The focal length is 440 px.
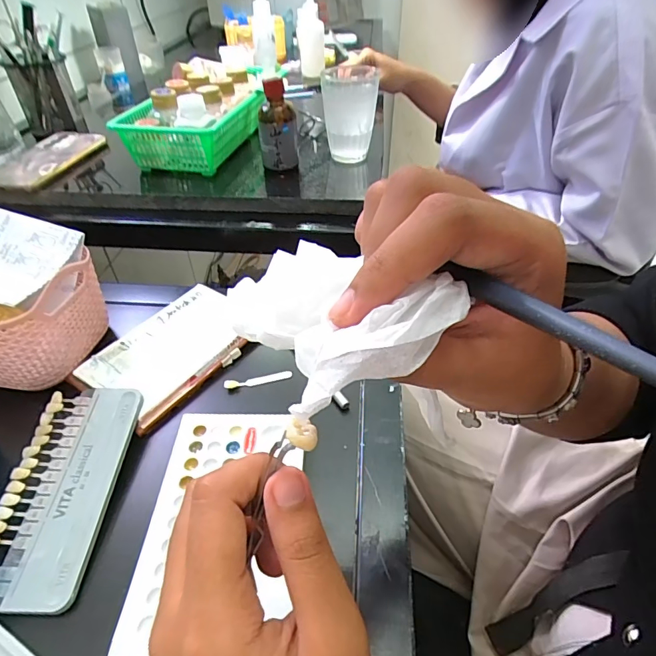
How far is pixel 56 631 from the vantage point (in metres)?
0.24

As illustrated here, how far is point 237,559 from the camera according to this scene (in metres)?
0.14

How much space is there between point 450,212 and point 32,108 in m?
0.79

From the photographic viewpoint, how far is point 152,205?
48.4cm

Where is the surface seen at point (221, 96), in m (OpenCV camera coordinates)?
(-0.128, -0.277, 0.525)

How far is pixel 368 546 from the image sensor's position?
0.27 meters

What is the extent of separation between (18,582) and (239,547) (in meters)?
0.20

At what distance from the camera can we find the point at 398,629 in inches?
9.44

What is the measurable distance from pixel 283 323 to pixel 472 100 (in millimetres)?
561

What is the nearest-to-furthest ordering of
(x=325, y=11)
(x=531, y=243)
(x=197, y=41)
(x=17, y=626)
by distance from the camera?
(x=531, y=243) < (x=17, y=626) < (x=325, y=11) < (x=197, y=41)

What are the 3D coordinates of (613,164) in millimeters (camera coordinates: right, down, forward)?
(310, -178, 477)

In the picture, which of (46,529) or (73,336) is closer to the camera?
(46,529)

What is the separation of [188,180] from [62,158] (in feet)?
0.53

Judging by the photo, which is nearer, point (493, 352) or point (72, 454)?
point (493, 352)

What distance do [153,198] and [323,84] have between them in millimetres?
230

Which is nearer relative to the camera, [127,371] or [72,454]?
[72,454]

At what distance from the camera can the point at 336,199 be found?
472 mm

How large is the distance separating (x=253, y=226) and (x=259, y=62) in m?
0.61

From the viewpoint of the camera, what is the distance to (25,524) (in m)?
0.28

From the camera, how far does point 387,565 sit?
0.861 ft

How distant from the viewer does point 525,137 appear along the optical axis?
57.1 cm

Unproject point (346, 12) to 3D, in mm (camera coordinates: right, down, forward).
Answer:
(58, -996, 1387)

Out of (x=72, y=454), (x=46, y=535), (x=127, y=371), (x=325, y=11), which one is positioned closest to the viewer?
(x=46, y=535)
